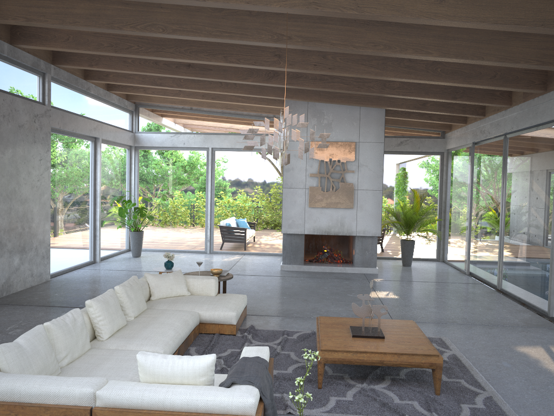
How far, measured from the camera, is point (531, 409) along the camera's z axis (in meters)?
3.84

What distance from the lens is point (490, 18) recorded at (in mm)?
4402

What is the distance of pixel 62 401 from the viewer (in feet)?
9.23

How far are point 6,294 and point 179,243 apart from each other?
17.5 ft

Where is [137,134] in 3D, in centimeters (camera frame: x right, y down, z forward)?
(-355, -188, 1221)

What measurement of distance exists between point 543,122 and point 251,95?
503 cm

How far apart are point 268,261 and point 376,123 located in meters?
3.93

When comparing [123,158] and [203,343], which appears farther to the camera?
[123,158]

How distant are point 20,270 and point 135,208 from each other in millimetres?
3332

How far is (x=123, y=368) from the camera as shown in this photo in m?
3.67

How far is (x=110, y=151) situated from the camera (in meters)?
11.1

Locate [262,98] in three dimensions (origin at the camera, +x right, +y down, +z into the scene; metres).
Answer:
(-0.32, -2.36, 10.34)

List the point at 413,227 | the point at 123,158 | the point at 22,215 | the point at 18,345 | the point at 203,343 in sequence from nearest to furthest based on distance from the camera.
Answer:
the point at 18,345 < the point at 203,343 < the point at 22,215 < the point at 413,227 < the point at 123,158

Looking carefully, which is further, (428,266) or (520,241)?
(428,266)

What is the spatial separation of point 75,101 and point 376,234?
6520 millimetres

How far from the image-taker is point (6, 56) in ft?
23.3

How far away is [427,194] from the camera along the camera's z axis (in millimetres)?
11824

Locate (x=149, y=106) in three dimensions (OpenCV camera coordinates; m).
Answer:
(-3.25, -2.57, 12.17)

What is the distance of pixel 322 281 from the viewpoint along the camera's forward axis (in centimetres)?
890

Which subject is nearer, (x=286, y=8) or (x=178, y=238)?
(x=286, y=8)

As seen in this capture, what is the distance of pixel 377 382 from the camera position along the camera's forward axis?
14.0 ft

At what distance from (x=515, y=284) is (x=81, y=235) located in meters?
8.16

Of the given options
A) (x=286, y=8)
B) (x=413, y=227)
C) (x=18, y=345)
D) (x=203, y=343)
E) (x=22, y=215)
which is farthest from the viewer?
(x=413, y=227)
